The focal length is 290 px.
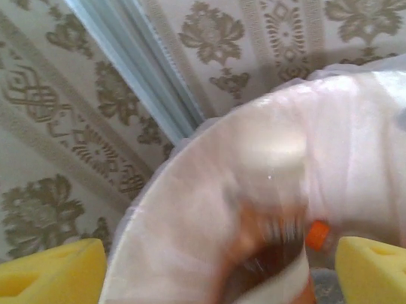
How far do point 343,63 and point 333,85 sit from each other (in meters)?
0.113

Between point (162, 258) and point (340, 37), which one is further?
point (340, 37)

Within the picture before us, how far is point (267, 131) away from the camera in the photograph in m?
0.216

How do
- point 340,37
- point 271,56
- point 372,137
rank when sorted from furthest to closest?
point 271,56
point 340,37
point 372,137

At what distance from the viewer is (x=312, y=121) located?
0.211 m

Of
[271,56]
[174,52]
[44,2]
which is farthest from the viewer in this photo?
[174,52]

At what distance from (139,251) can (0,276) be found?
0.110 metres

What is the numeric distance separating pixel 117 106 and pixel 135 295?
19.2 cm

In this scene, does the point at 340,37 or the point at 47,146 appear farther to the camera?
the point at 340,37

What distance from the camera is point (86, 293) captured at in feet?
0.278

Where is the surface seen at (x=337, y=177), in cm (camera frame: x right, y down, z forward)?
(12.0, 2.3, 25.6)

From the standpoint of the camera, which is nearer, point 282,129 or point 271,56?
point 282,129

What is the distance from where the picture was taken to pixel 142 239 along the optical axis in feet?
0.597

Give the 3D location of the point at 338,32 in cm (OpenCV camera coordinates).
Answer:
(12.1, -10.7, 25.2)

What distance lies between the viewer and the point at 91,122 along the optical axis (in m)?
0.273

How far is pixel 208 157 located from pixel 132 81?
0.153 metres

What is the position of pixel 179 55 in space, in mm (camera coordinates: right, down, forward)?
(-25, -106, 320)

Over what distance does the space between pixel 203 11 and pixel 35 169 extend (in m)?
0.197

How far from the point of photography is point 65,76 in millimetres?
249

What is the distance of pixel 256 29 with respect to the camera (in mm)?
271

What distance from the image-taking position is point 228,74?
0.327 m

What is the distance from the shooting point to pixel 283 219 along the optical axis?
0.281 metres

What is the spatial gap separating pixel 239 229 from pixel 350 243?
18.9 centimetres
